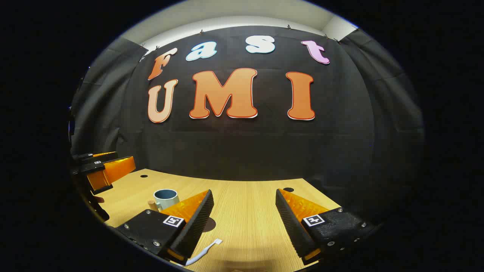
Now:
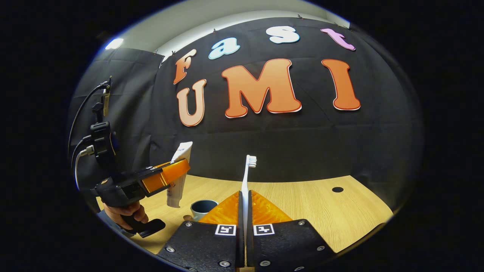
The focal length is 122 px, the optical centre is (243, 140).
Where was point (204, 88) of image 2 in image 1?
[174, 88]
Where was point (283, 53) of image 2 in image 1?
[252, 63]
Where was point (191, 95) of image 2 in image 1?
[162, 92]
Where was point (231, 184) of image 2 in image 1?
[190, 181]
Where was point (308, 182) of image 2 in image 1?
[261, 181]
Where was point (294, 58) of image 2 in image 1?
[262, 69]
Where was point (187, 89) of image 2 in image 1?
[159, 86]
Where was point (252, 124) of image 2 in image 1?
[212, 126]
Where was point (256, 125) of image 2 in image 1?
[216, 127]
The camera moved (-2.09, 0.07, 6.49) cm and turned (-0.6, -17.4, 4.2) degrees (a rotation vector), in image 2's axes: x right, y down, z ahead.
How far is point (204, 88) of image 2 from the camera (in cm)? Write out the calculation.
Match in image 1: (174, 88)
Lens distortion: too large to triangulate
Estimated depth ≈ 63.3 cm
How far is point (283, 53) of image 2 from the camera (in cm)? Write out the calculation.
Match in image 1: (252, 63)
Lens distortion: too large to triangulate
Estimated depth ≈ 42.6 cm
